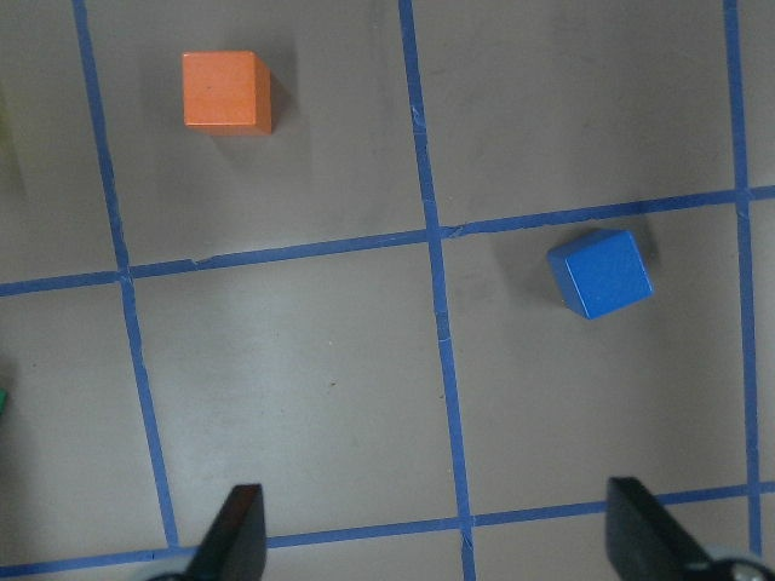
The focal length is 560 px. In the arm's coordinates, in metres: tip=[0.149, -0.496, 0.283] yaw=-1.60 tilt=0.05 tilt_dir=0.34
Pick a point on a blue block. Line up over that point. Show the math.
Blue block: at (601, 275)
Going straight down, the gripper lands at: (413, 341)
Error right in the image ≈ 0.130 m
Error up in the image ≈ 0.051 m
Image right, in the arm's axes = (cos(yaw), sin(yaw)) = (cos(-1.60), sin(-1.60)) = (-0.029, -1.000)
Image up, in the arm's axes = (-sin(yaw), cos(yaw)) = (1.000, -0.029)
Move = error right * image right + error up * image up = 0.130 * (-0.029, -1.000) + 0.051 * (1.000, -0.029) = (0.047, -0.131) m
Goal = tip + move = (0.149, -0.496) + (0.047, -0.131) = (0.196, -0.627) m
Length of the move = sqrt(0.047^2 + (-0.131)^2) = 0.139 m
Already lined up (within 0.02 m)? 0.139 >= 0.02, so no
